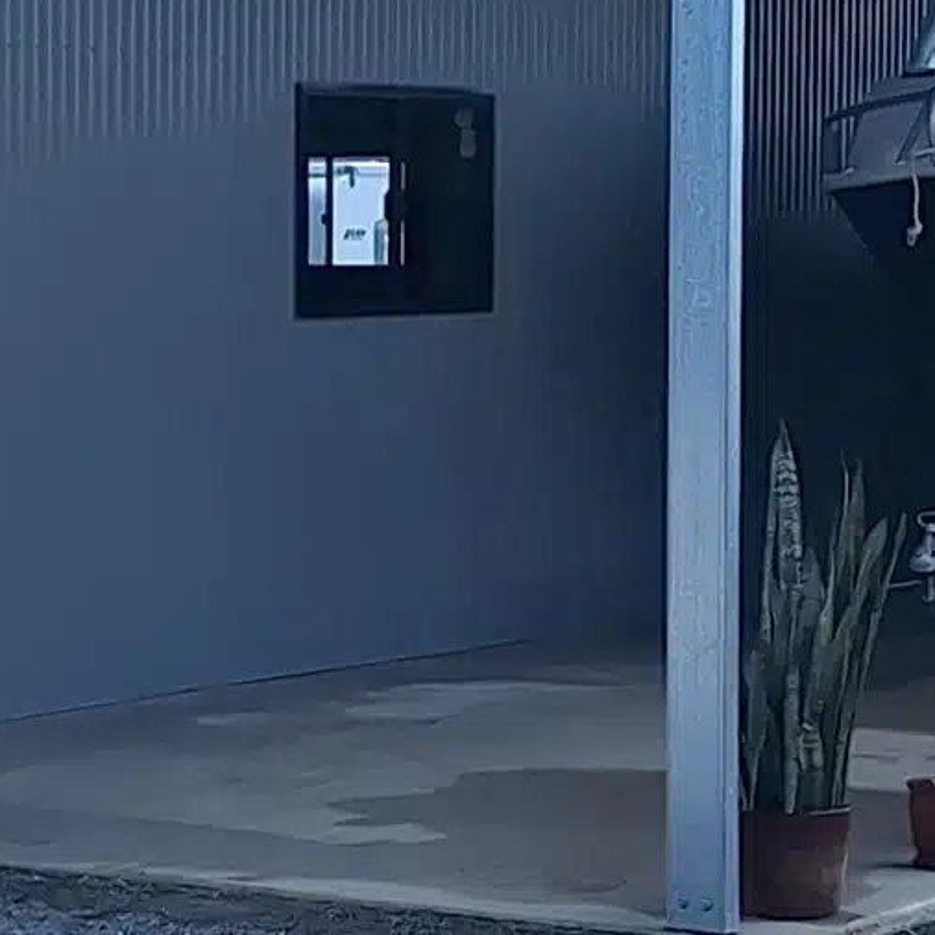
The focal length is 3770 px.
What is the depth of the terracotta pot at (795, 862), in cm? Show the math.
Endpoints: (797, 811), (797, 921)
Physical span ≈ 26.2 cm
Span in the image = 921 − 811 = 110 px
Depth = focal length × physical span ÷ span in the image = 3770 × 26.2 ÷ 110 = 897.9 cm
